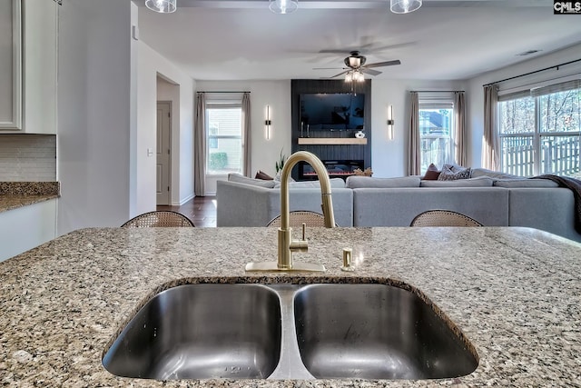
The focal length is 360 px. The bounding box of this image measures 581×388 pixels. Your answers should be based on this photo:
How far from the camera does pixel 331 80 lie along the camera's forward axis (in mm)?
7617

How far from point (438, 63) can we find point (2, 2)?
6.14m

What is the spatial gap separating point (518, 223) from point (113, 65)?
3882mm

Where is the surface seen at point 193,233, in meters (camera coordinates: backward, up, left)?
(-1.41, -0.15, 0.38)

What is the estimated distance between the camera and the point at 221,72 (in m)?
7.00

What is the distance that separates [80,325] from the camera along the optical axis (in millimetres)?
642

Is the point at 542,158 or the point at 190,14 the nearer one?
the point at 190,14

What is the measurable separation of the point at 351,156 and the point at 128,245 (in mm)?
6907

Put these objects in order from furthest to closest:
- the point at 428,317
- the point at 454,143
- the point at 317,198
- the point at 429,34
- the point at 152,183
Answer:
the point at 454,143
the point at 152,183
the point at 429,34
the point at 317,198
the point at 428,317

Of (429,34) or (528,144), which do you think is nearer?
(429,34)

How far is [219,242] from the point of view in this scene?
1.27m

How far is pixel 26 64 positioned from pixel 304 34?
10.9 ft

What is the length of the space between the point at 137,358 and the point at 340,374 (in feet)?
1.47

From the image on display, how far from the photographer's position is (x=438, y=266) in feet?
3.22

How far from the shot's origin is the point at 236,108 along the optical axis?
796cm

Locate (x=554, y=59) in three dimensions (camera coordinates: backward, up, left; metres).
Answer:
(-5.49, 2.06, -4.05)

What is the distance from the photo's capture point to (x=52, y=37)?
8.23 feet

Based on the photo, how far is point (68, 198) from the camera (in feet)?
8.86

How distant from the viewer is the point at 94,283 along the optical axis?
86 centimetres

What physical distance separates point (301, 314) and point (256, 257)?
0.25m

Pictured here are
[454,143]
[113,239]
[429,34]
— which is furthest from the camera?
[454,143]

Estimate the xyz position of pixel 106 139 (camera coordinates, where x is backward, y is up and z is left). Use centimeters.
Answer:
(-270, 41, 138)

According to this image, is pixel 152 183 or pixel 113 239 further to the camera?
pixel 152 183
